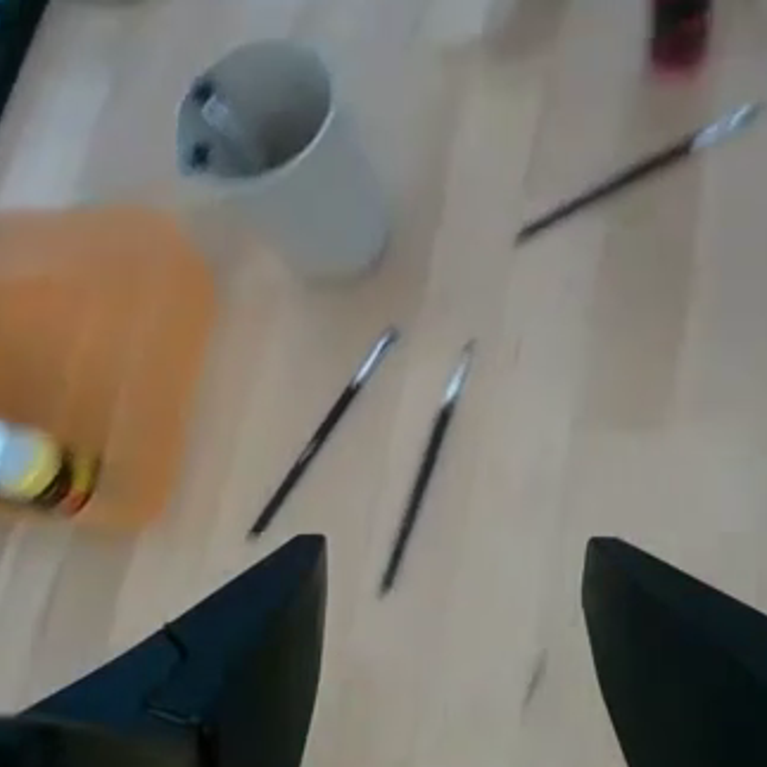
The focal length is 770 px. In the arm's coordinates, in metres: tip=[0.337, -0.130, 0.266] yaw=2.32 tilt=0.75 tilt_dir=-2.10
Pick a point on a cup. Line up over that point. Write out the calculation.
Cup: pixel (267, 143)
Spot straight below the gripper: (565, 679)
Gap right in the image ≈ -0.125 m
Gap up in the image ≈ 0.268 m
Image right, in the arm's axes = (cos(yaw), sin(yaw)) = (cos(2.32), sin(2.32)) = (-0.681, 0.732)
Image up, in the arm's axes = (-sin(yaw), cos(yaw)) = (-0.732, -0.681)
Move = gap right · image right + gap up · image up = -0.125 · (-0.681, 0.732) + 0.268 · (-0.732, -0.681) = (-0.111, -0.274) m
Goal = tip + move = (0.337, -0.130) + (-0.111, -0.274) = (0.226, -0.404) m
Length of the move = √((-0.111)² + (-0.274)²) = 0.296 m
Lined up to begin with (within 0.02 m)? 0.296 ≥ 0.02, so no
